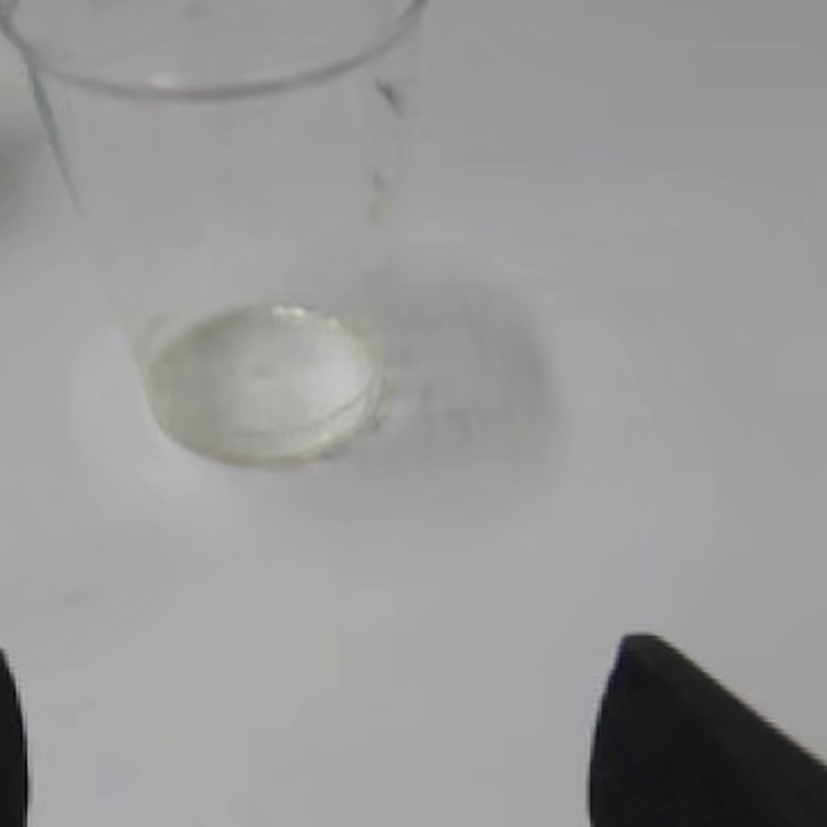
fingertip approach distance the cup seen at <224, 130> ... 8 cm.
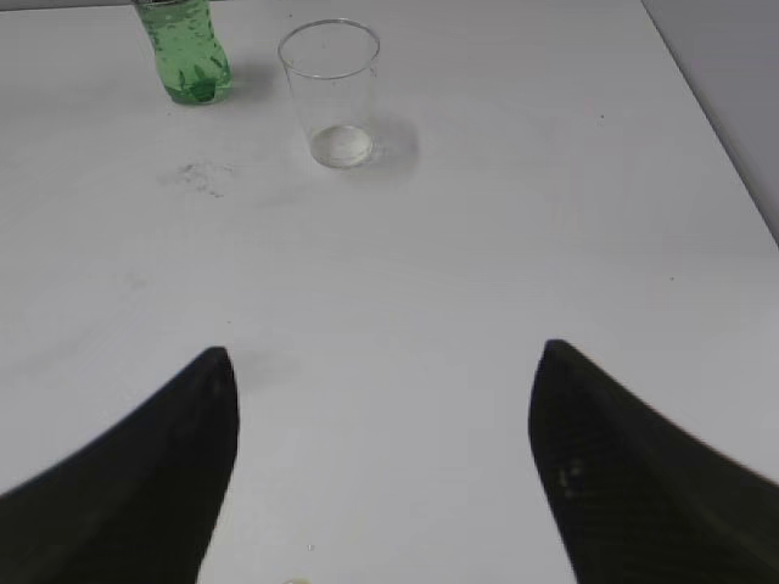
fingertip approach distance the cup seen at <329, 55> ... 39 cm.
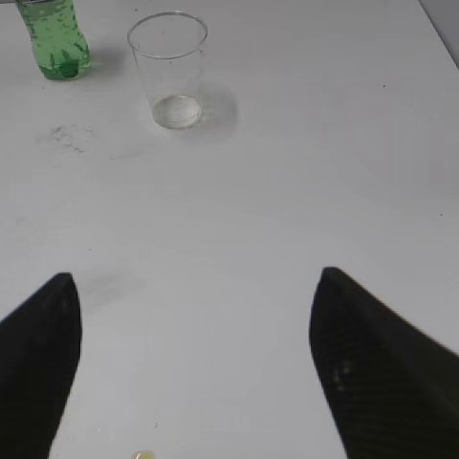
fingertip approach distance the cup seen at <166, 40> ... 39 cm.
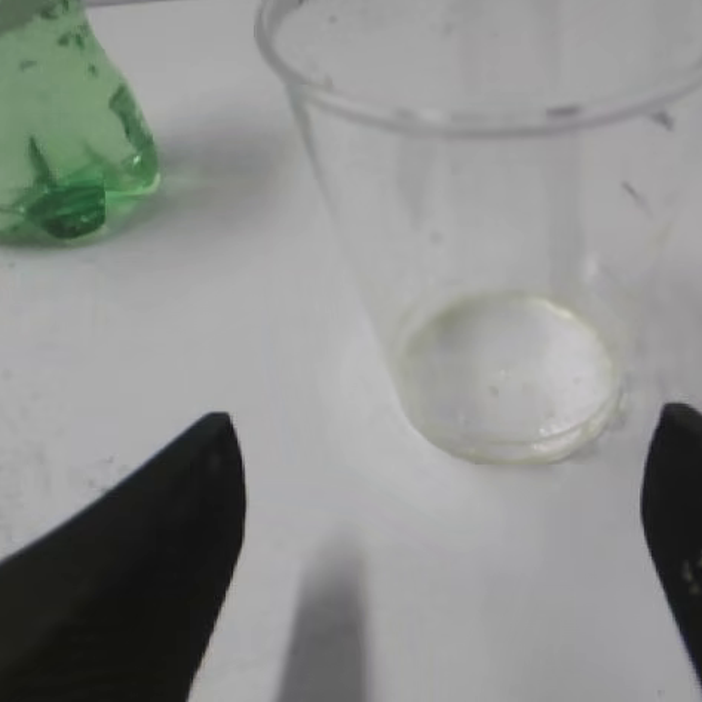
fingertip approach distance the bottle ... 11 cm.
